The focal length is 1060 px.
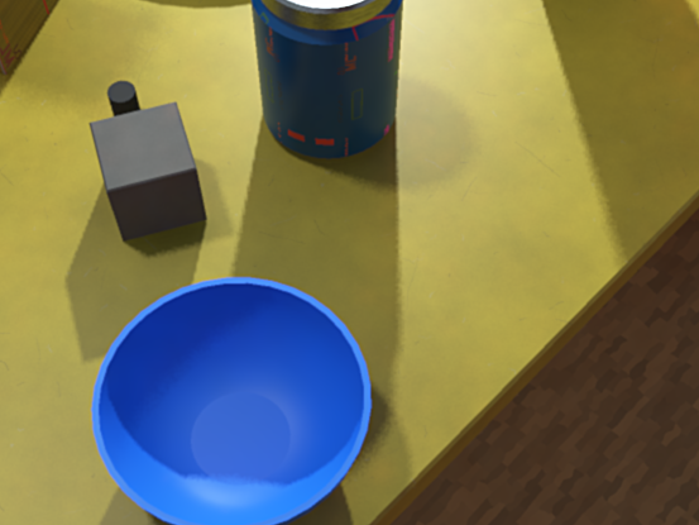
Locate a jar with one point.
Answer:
(328,37)

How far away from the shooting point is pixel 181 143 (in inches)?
22.05

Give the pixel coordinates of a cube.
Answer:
[148,171]

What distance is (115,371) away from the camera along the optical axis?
495mm

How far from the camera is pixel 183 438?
0.519 metres

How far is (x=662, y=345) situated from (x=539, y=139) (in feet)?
2.695

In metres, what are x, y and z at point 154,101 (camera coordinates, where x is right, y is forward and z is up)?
(-0.117, 0.638, 0.097)

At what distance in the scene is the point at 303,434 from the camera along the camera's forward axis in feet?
1.704

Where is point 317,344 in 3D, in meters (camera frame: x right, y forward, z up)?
(-0.016, 0.518, -0.041)

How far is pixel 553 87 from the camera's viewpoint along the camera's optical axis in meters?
0.644

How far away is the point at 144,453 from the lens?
1.644 feet

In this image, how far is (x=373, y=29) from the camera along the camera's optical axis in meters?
0.533

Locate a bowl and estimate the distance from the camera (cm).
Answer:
(231, 406), 52.8 cm

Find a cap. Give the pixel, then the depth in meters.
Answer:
[123,98], 0.612 meters

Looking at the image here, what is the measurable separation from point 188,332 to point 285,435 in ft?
0.231

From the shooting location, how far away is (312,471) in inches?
19.77
